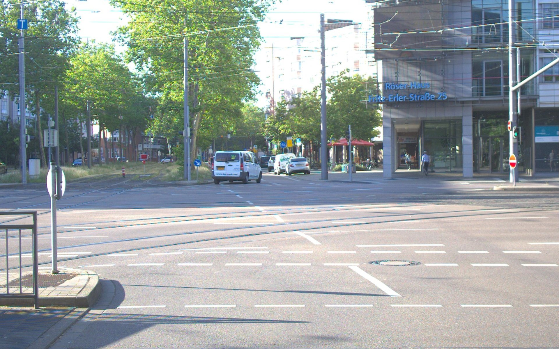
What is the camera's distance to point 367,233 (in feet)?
63.8

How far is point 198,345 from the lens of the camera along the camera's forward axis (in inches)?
323

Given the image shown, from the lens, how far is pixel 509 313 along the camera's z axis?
33.0ft

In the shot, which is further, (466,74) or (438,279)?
(466,74)

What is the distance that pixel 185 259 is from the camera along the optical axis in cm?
1504

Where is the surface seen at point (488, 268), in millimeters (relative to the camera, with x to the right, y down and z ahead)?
(2940, 1352, 13899)

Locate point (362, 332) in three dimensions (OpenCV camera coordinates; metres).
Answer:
(0.75, 1.42, 8.82)

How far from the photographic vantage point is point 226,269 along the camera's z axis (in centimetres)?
1372

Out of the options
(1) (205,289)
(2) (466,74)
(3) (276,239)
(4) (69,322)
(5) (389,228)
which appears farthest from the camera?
(2) (466,74)

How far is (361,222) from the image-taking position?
75.9 feet

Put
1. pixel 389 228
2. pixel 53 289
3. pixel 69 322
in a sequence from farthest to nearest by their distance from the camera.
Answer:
1. pixel 389 228
2. pixel 53 289
3. pixel 69 322

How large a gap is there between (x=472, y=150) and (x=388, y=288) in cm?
5207

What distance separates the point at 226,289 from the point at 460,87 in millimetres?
53048

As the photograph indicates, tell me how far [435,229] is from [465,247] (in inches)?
150

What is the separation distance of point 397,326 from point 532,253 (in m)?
7.44

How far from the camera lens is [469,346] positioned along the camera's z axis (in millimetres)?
8161

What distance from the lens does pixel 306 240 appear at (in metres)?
18.3

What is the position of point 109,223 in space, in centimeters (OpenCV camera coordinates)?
(-399, 125, 2375)

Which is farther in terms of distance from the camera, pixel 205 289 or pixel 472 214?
pixel 472 214

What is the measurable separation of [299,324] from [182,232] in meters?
12.1

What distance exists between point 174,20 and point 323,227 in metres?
48.2

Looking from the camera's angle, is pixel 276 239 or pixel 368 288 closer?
pixel 368 288

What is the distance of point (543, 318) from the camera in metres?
9.55
